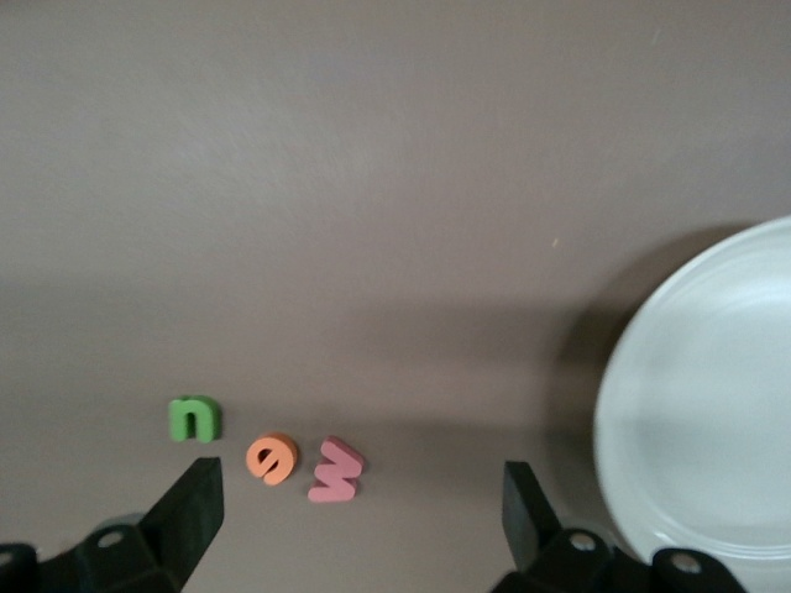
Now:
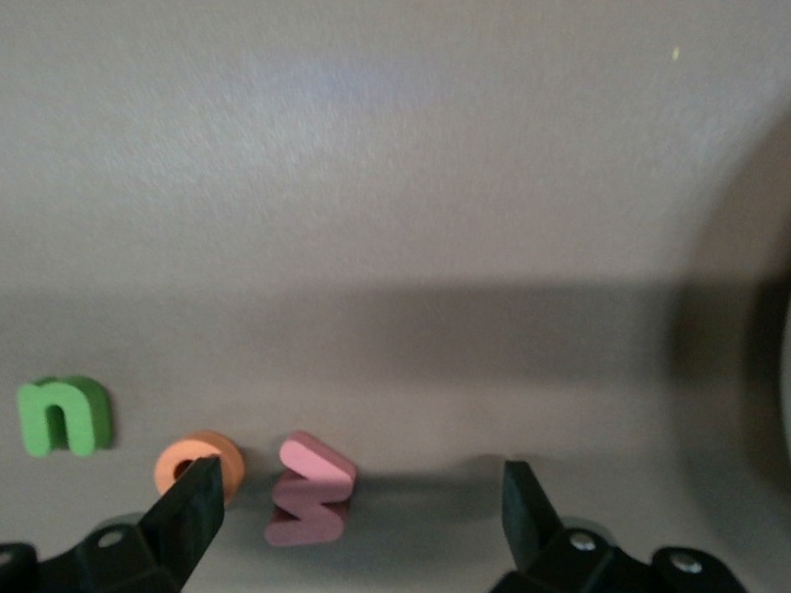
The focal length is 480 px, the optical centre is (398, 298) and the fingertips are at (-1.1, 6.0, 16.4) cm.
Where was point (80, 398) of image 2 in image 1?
[206, 409]
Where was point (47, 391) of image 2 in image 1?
[187, 404]
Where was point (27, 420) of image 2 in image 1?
[174, 421]
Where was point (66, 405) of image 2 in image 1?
[197, 413]
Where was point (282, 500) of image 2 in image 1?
[319, 475]
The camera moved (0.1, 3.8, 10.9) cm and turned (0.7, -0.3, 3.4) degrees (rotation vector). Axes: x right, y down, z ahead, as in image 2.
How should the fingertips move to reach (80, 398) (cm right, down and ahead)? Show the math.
Match in image 1: (206, 409)
Lens distortion: small
With the camera's turn undone = (206, 409) rotated by (-0.7, 0.3, -3.4) degrees = (215, 426)
Parallax in x = 215 - 80 = 135 px
Pixels from centre = 215 - 398 = -183 px
Depth = (focal length * move right - pixels from centre * move ahead) / parallax = (480 * 0.1 - (-183) * 10.9) / 135 = (48 - (-1994.7)) / 135 = 2042.7 / 135 = 15.1 cm
Right of the camera = (x - centre x) * depth / focal length = (80 - 398) * 15.1 / 480 = -10.0 cm
Down from the camera = (y - centre y) * depth / focal length = (398 - 298) * 15.1 / 480 = 3.1 cm
From the fingertips = (right, down, depth) - fingertips = (-10.0, 3.1, 15.1) - (-1.1, 6.0, 16.4) = (-8.9, -2.9, -1.3) cm
Between the fingers? no
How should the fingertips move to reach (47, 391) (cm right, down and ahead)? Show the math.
Match in image 1: (187, 404)
Lens distortion: small
With the camera's turn undone = (187, 404) rotated by (-0.7, 0.3, -3.4) degrees = (196, 422)
Parallax in x = 196 - 47 = 149 px
Pixels from centre = 196 - 398 = -202 px
Depth = (focal length * move right - pixels from centre * move ahead) / parallax = (480 * 0.1 - (-202) * 10.9) / 149 = (48 - (-2201.8)) / 149 = 2249.8 / 149 = 15.1 cm
Right of the camera: about -11.2 cm
Down from the camera: about 3.0 cm
From the fingertips = (right, down, depth) - fingertips = (-11.2, 3.0, 15.1) - (-1.1, 6.0, 16.4) = (-10.1, -3.0, -1.3) cm
Between the fingers? no
